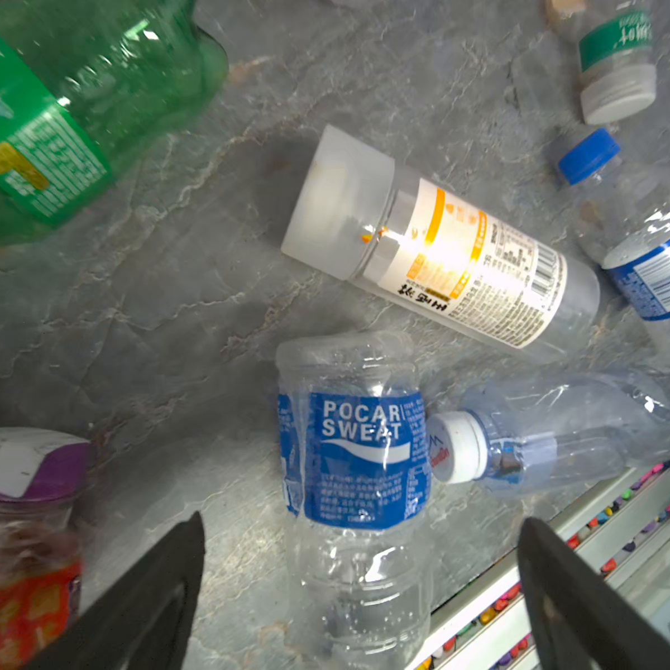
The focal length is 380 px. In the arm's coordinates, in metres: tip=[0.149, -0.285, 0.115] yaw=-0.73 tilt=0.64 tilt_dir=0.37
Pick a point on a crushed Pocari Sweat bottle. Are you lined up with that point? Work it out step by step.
Crushed Pocari Sweat bottle: at (353, 464)
Where the gripper would land if lowered straight down: (305, 482)
Offset right in the image ≈ 0.016 m
Offset up in the image ≈ 0.008 m
Image right, in the arm's axes = (cos(yaw), sin(yaw)) = (cos(-0.73), sin(-0.73)) = (0.745, -0.667)
Image up, in the arm's axes = (-sin(yaw), cos(yaw)) = (0.667, 0.745)
Move = offset right × image right + offset up × image up = 0.016 × (0.745, -0.667) + 0.008 × (0.667, 0.745) = (0.017, -0.005) m
Target = tip + move = (0.149, -0.285) + (0.017, -0.005) = (0.166, -0.290) m
Length of the move = √(0.017² + (-0.005)²) = 0.018 m
Lined up (within 0.02 m)? 0.018 < 0.02, so yes
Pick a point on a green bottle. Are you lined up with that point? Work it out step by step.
Green bottle: at (0, 127)
Where the gripper would land if lowered straight down: (305, 482)
Offset right in the image ≈ -0.099 m
Offset up in the image ≈ 0.112 m
Image right, in the arm's axes = (cos(yaw), sin(yaw)) = (cos(-0.73), sin(-0.73)) = (0.745, -0.667)
Image up, in the arm's axes = (-sin(yaw), cos(yaw)) = (0.667, 0.745)
Move = offset right × image right + offset up × image up = -0.099 × (0.745, -0.667) + 0.112 × (0.667, 0.745) = (0.001, 0.149) m
Target = tip + move = (0.149, -0.285) + (0.001, 0.149) = (0.150, -0.136) m
Length of the move = √(0.001² + 0.149²) = 0.149 m
Lined up (within 0.02 m)? 0.149 ≥ 0.02, so no
